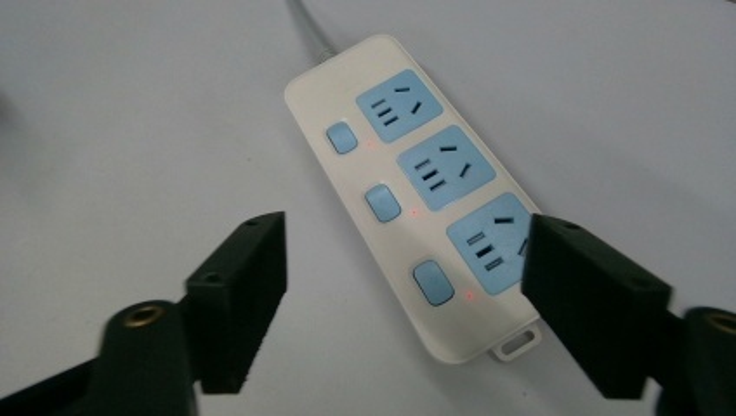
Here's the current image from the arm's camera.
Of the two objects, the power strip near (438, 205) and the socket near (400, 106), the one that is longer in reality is the power strip.
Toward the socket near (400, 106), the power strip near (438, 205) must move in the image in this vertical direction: up.
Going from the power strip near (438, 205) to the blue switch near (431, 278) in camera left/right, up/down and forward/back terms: 0.2 inches to the left, 1.2 inches down and 0.4 inches back.
